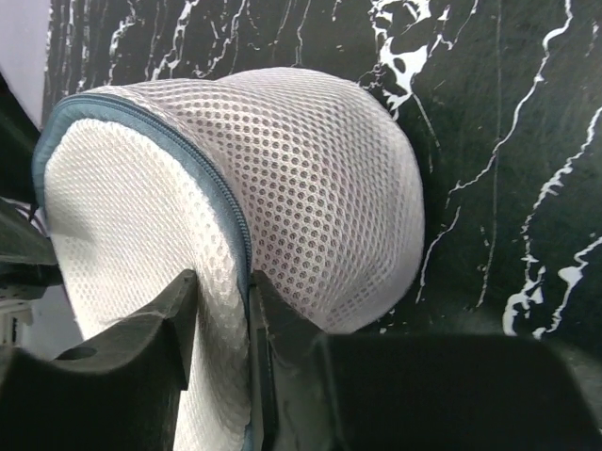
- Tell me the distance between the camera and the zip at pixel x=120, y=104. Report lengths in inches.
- Around 5.5in
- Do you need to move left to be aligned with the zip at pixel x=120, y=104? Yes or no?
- Yes
